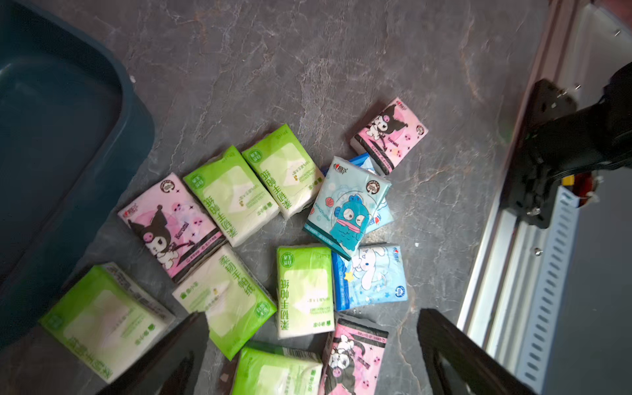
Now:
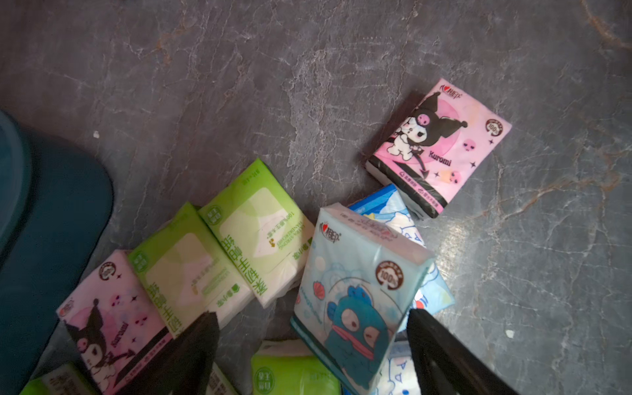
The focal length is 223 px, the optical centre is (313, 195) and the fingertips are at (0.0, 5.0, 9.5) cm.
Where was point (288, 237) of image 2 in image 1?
[306, 175]
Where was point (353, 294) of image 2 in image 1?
[352, 199]
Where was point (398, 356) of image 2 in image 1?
[363, 247]
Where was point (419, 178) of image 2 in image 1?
[381, 151]
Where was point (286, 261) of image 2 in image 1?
[304, 189]
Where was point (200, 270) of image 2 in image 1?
[245, 191]
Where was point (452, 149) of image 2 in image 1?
[399, 138]
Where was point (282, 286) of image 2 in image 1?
[300, 205]
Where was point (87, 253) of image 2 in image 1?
[129, 178]
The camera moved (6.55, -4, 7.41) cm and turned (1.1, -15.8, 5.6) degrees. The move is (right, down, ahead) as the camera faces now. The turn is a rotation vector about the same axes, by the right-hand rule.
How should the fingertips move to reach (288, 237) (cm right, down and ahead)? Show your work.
Match in image 1: (306, 175)
Lens distortion: small
Corrected for the turn = (306, 175) rotated by (-1.1, 15.8, -5.6) degrees = (367, 177)
Shift in x = 367 − 288 = 79 px
Pixels from centre = 367 − 313 = 54 px
Depth = (focal length × move right − pixels from centre × move ahead) / shift = (223 × 6.55 − 54 × 7.41) / 79 = (1460.65 − 400.14) / 79 = 1060.51 / 79 = 13.4 cm
Right of the camera ≈ -1.5 cm
Down from the camera ≈ 2.3 cm
From the fingertips = (right, down, depth) − fingertips = (-1.5, 2.3, 13.4) − (0.0, 5.0, 9.5) = (-1.5, -2.7, 3.9) cm
Between the fingers? no
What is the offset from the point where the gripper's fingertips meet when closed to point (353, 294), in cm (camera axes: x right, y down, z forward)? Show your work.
Match in image 1: (352, 199)
Lens distortion: small
Corrected for the turn = (352, 199) rotated by (-1.1, 15.8, -5.6) degrees = (421, 196)
Shift in y = 196 − 294 = -98 px
Pixels from centre = 196 − 195 = 1 px
Depth = (focal length × move down − pixels from centre × move ahead) / shift = (223 × (-4) − 1 × 7.41) / (-98) = (-892 − 7.41) / (-98) = -899.41 / (-98) = 9.2 cm
Right of the camera ≈ 1.7 cm
Down from the camera ≈ 3.8 cm
From the fingertips = (right, down, depth) − fingertips = (1.7, 3.8, 9.2) − (0.0, 5.0, 9.5) = (1.7, -1.2, -0.3) cm
Between the fingers? maybe
